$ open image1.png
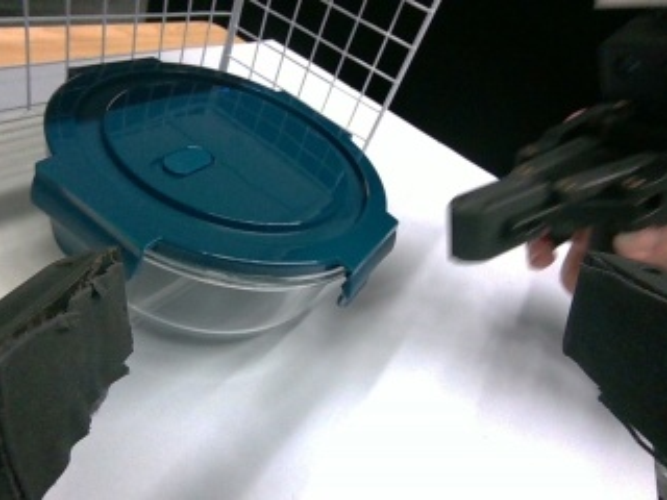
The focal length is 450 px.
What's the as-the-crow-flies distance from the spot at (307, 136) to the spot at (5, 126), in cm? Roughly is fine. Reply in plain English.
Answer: It comes to 17 centimeters.
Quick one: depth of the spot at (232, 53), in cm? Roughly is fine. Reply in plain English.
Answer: Somewhere near 51 centimeters.
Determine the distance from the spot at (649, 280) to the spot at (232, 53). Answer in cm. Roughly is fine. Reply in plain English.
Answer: Just about 51 centimeters.
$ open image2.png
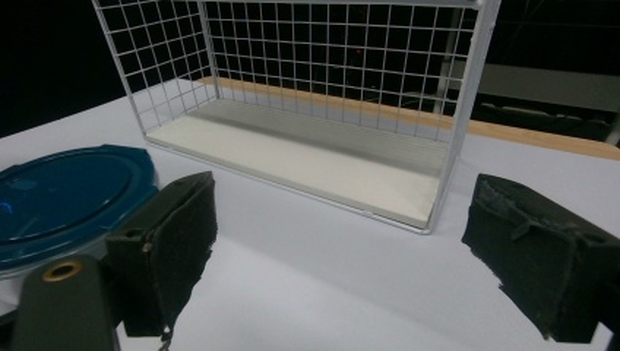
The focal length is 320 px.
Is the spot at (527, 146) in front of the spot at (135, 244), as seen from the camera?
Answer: no
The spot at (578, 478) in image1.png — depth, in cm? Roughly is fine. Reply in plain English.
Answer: Maybe 25 centimeters.
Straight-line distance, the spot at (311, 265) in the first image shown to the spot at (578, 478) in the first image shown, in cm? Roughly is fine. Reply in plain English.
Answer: Around 19 centimeters.
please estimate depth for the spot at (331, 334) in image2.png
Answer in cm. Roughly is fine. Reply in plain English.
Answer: Looks like 21 centimeters.
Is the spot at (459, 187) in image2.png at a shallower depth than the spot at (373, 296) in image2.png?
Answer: no
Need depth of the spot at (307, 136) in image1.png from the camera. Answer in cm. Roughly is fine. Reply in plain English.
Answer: Around 24 centimeters.
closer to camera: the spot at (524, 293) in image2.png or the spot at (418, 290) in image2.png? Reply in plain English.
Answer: The spot at (524, 293) in image2.png is nearer.
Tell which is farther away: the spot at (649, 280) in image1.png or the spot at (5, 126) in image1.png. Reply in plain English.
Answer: The spot at (5, 126) in image1.png, I'd say.
